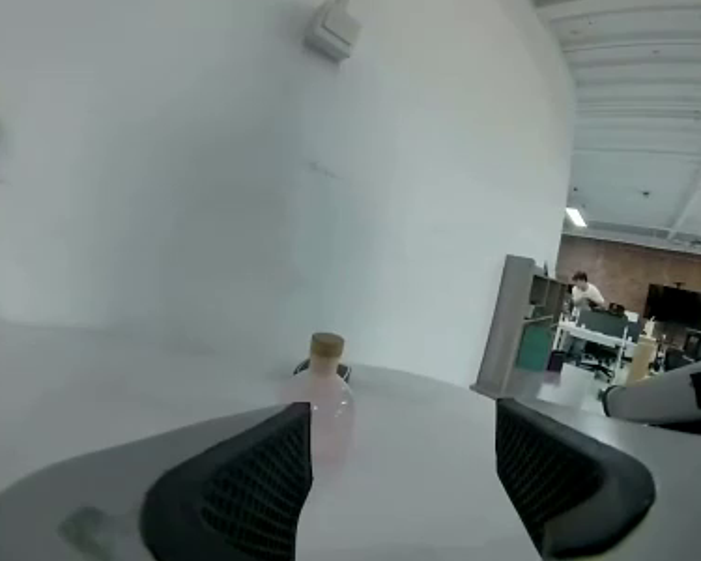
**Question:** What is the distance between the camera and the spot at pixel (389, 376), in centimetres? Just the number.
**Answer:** 42.4

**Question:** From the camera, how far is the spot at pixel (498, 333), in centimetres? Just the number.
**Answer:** 105.3

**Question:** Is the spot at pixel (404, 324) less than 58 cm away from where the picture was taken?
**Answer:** no

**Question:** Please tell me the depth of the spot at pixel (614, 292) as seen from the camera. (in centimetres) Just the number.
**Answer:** 338.1

